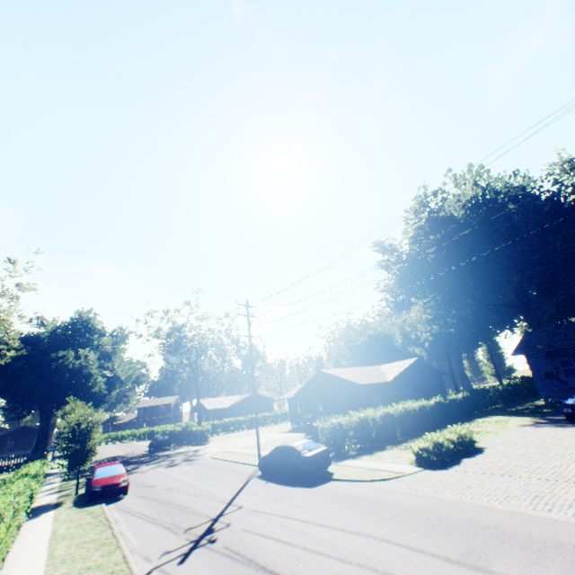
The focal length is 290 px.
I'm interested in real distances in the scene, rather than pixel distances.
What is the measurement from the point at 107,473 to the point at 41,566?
9.05m

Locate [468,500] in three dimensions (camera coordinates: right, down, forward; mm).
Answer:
(5933, 6993, 9422)

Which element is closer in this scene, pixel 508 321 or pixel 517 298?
pixel 517 298

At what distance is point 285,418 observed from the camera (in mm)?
59281

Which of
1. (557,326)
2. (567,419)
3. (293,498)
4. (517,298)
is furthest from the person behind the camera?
(517,298)

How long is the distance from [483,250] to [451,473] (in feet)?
118

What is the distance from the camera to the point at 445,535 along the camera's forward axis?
296 inches

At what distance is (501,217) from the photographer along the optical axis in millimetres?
42844

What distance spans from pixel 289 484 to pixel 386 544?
7.72 metres

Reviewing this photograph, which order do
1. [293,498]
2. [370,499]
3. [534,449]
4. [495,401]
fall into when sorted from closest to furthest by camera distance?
1. [370,499]
2. [293,498]
3. [534,449]
4. [495,401]

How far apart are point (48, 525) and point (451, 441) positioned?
1978 centimetres

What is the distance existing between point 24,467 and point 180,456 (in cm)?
1272

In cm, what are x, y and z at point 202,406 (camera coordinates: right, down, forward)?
(-1835, 2572, 6212)

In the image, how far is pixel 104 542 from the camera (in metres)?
9.92

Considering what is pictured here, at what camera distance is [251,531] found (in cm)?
943

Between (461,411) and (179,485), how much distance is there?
27.8 meters

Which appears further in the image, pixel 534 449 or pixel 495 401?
pixel 495 401

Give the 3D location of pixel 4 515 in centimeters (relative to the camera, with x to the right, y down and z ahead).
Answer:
(-871, 702, 887)

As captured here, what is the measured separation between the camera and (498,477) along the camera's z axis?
441 inches

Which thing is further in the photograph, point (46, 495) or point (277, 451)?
point (46, 495)

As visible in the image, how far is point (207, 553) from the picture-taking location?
8.34 m

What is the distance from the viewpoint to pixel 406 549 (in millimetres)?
7152

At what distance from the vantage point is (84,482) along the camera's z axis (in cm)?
2188
